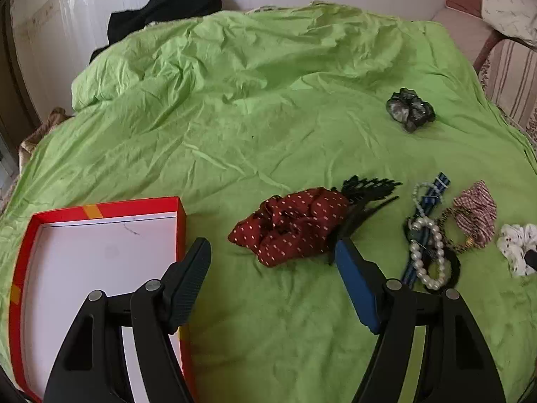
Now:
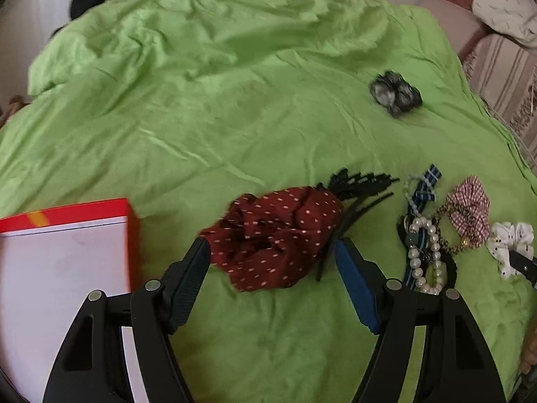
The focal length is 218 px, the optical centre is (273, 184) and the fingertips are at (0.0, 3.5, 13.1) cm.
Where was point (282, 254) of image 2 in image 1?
[298, 236]
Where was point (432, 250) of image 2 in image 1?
[436, 247]
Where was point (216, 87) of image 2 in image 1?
[249, 109]
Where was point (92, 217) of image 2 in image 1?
[145, 211]
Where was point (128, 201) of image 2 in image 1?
[179, 199]
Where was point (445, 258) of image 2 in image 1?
[449, 256]
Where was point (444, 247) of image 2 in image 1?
[448, 246]
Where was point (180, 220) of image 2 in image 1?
[220, 217]
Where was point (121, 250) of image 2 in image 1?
[173, 240]
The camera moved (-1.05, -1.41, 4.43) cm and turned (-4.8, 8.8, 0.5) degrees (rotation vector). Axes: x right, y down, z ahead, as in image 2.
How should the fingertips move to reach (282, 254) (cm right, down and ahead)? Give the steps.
Same point in image 1: (298, 236)
Lens distortion: small
Corrected for the turn = (298, 236) rotated by (4.8, -8.8, -0.5) degrees = (265, 217)
Disparity in y = 217 − 254 = -37 px
Pixels from centre = 217 − 184 = 33 px
Depth = (focal length × move down − pixels from centre × move ahead) ÷ disparity = (218 × (-1.41) − 33 × 4.43) ÷ (-37) = (-307.38 − 146.19) ÷ (-37) = -453.57 ÷ (-37) = 12.3 cm
Right of the camera ≈ 0.5 cm
Down from the camera ≈ 4.1 cm
Offset = (right, down, depth) − fingertips = (0.5, 4.1, 12.3) − (0.0, 3.5, 13.1) = (0.5, 0.6, -0.8) cm
Between the fingers? yes
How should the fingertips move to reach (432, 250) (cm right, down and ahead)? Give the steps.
Same point in image 1: (436, 247)
Lens distortion: large, but it has little effect on this depth
Corrected for the turn = (436, 247) rotated by (4.8, -8.8, -0.5) degrees = (387, 222)
Disparity in x = 387 − 432 = -45 px
Pixels from centre = 387 − 273 = 114 px
Depth = (focal length × move right − pixels from centre × move ahead) ÷ disparity = (218 × (-1.05) − 114 × 4.43) ÷ (-45) = (-228.9 − 505.02) ÷ (-45) = -733.92 ÷ (-45) = 16.3 cm
Right of the camera ≈ 15.5 cm
Down from the camera ≈ 6.4 cm
Offset = (right, down, depth) − fingertips = (15.5, 6.4, 16.3) − (0.0, 3.5, 13.1) = (15.5, 2.9, 3.2) cm
Between the fingers? no
